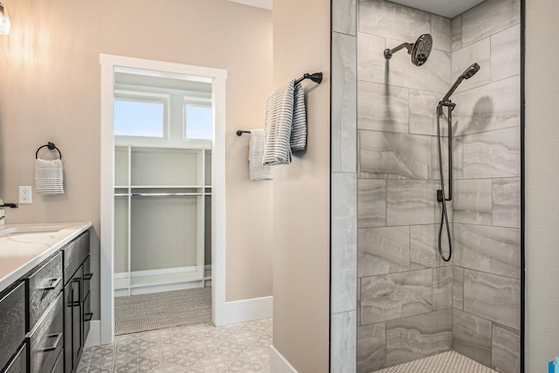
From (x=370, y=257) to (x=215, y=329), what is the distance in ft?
4.88

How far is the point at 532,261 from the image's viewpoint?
32.2 inches

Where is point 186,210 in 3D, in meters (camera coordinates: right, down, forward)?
(-1.18, 0.31, 4.19)

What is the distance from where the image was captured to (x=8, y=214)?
2271mm

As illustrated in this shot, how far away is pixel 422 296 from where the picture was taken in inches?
89.7

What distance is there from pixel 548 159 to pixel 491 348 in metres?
1.87

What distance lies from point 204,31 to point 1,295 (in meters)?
2.59

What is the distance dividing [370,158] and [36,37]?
2516mm

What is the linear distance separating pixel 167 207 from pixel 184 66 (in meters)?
1.92

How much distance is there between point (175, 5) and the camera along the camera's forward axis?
278 cm

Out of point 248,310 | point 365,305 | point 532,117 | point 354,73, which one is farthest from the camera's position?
point 248,310

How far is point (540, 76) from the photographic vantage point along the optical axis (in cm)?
81

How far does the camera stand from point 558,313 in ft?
2.53

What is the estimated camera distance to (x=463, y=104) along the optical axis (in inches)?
89.3

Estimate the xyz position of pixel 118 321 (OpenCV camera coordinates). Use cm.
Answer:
(-142, 119, 287)

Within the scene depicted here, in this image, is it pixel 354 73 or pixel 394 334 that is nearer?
pixel 354 73

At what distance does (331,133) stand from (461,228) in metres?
1.35

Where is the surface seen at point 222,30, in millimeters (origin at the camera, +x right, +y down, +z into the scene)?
(-503, -1365, 2939)

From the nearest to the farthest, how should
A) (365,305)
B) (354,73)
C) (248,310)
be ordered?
(354,73)
(365,305)
(248,310)

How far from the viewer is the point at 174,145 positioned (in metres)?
4.16

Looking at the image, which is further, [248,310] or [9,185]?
[248,310]

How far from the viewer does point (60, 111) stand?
2.43 m
